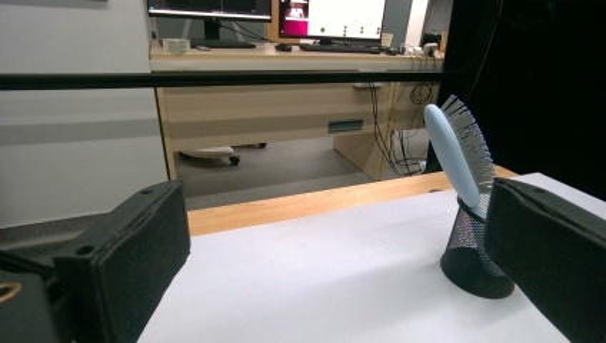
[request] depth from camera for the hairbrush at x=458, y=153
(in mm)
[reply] 290 mm
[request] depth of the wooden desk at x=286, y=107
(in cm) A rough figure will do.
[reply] 151 cm
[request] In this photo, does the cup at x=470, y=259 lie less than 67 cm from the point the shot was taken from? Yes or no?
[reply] yes
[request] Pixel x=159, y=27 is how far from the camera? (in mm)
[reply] 1904 mm
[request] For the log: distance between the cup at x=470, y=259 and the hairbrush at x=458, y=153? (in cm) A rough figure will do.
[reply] 13 cm
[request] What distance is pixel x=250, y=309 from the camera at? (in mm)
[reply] 320 mm
